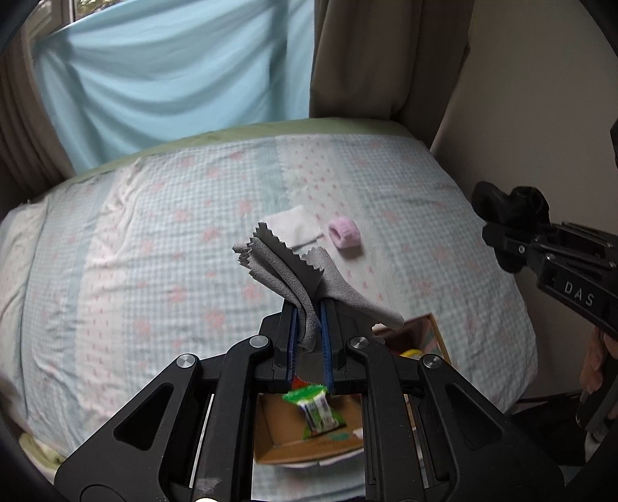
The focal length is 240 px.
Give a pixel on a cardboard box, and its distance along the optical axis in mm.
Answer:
(294,433), 295 mm

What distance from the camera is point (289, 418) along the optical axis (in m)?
0.312

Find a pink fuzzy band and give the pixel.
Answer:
[345, 234]

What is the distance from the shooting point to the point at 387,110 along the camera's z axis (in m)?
0.818

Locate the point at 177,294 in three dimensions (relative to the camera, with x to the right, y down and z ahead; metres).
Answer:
(-0.269, 0.120, 0.425)

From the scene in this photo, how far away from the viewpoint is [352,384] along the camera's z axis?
0.061 m

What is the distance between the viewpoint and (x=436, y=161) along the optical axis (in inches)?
28.00

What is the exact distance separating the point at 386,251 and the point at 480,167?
0.582 meters

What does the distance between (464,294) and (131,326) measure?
736mm

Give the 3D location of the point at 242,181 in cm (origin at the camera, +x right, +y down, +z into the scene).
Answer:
(-17.6, -14.5, 60.4)

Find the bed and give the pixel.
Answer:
(155,239)

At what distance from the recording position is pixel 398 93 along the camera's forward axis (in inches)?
29.12

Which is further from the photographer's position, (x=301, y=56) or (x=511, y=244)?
(x=301, y=56)

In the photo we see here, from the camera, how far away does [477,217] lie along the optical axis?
0.582 m

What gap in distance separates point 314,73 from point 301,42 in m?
0.195

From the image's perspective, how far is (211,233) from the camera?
20.13 inches

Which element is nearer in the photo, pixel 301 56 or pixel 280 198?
pixel 280 198

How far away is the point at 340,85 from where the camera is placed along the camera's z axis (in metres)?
0.729

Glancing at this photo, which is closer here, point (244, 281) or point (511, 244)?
point (511, 244)

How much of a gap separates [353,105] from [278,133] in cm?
32.4

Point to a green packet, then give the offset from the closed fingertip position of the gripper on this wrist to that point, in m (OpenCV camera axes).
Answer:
(315, 409), offset (0.009, 0.219, 0.150)

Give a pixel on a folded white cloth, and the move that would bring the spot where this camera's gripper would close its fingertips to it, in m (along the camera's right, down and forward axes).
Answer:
(296,226), offset (-0.029, -0.057, 0.401)
